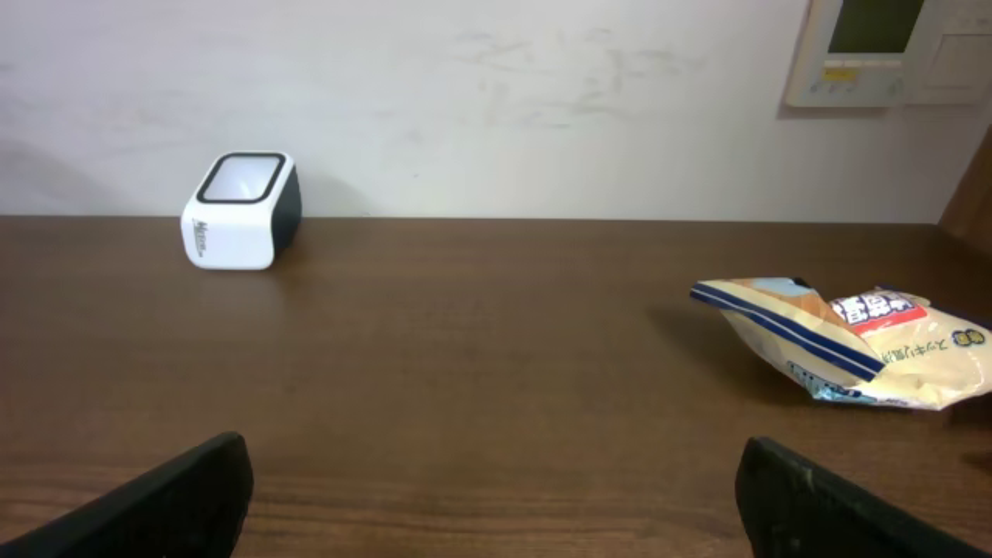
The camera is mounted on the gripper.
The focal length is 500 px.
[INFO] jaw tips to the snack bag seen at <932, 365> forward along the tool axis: 0.207 m.
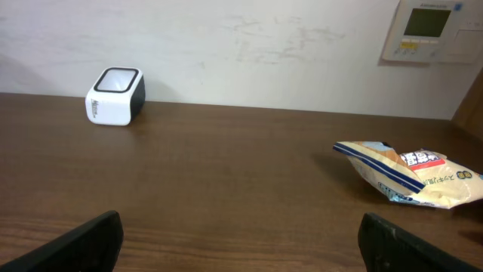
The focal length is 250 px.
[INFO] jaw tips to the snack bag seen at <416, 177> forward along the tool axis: 0.174 m.
